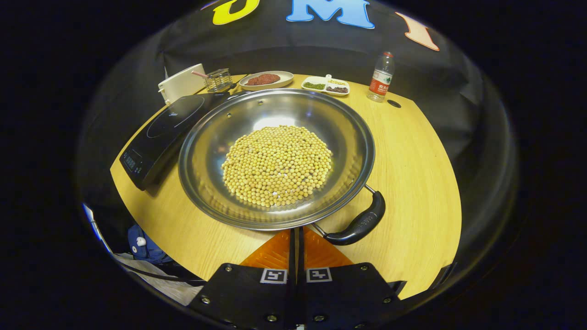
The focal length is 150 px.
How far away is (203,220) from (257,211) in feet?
0.312

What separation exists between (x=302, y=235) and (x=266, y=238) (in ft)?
0.224

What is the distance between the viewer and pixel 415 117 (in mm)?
337

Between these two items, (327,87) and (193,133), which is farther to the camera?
(327,87)

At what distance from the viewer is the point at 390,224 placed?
0.162 meters

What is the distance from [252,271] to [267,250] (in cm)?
3.4

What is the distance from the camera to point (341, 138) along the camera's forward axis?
0.668 ft

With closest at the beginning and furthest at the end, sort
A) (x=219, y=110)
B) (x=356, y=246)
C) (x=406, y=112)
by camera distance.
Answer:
(x=356, y=246) < (x=219, y=110) < (x=406, y=112)

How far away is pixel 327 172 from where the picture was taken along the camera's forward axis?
0.199 meters

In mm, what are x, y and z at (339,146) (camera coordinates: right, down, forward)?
(65, -36, 204)

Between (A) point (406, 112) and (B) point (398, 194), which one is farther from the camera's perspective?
(A) point (406, 112)

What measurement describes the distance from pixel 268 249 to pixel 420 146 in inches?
14.92

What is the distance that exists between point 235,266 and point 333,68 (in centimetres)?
68.3

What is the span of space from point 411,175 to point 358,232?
0.188 metres

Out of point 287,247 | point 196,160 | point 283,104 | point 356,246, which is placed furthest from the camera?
point 283,104

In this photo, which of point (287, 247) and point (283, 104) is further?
point (283, 104)

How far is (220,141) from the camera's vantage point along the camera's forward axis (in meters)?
0.218

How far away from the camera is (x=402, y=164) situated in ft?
0.740

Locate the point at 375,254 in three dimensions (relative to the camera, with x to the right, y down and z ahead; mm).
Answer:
(104, 125, 139)

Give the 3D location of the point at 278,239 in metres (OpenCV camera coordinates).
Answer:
(-0.014, 0.069, 0.112)

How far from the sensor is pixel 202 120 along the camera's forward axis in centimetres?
19.2

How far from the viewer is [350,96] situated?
0.391 metres

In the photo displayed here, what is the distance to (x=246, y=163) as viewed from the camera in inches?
8.28
